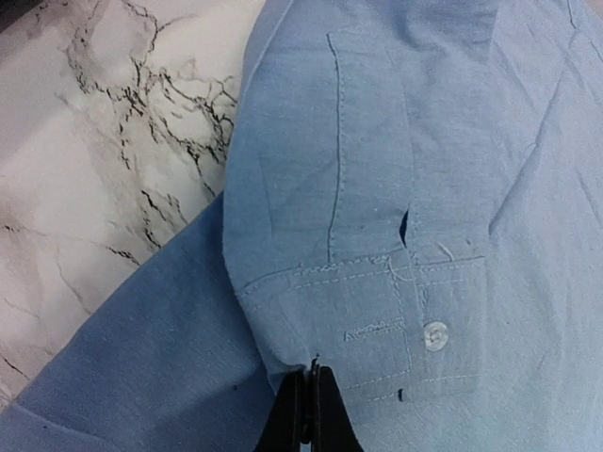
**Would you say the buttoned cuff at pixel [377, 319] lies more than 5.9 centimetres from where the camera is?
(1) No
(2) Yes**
(2)

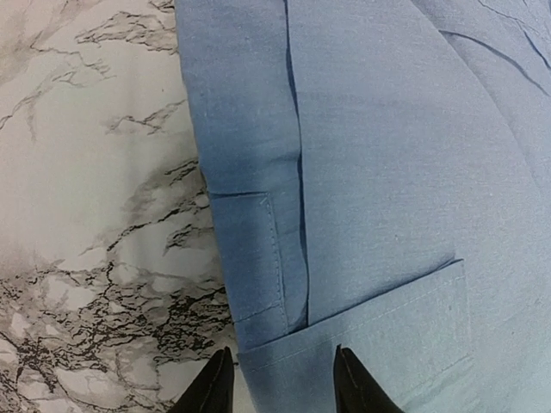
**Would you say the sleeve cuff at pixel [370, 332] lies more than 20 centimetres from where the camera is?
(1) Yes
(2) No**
(2)

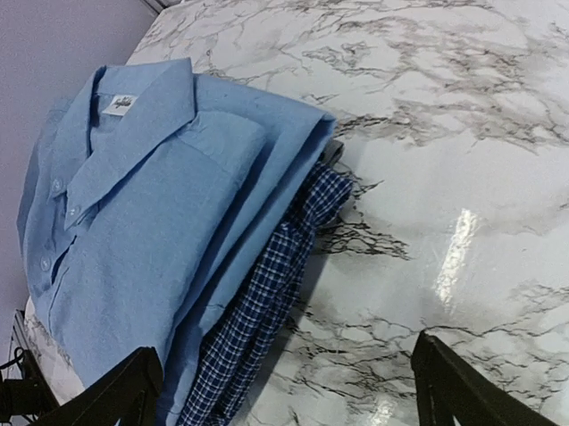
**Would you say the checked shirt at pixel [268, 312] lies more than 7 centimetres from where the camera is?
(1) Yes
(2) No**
(1)

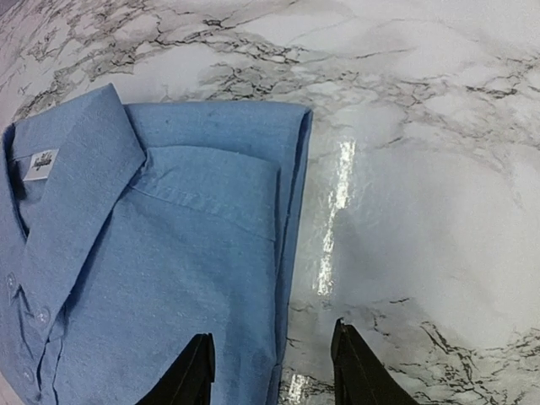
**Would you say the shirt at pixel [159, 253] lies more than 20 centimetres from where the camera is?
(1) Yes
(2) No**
(2)

